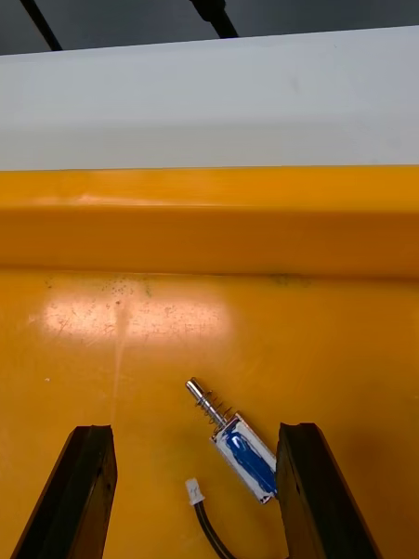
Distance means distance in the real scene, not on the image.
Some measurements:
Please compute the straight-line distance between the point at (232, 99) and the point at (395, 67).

9.0 cm

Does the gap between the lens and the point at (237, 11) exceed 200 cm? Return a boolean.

false

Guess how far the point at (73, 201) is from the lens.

11.9 cm

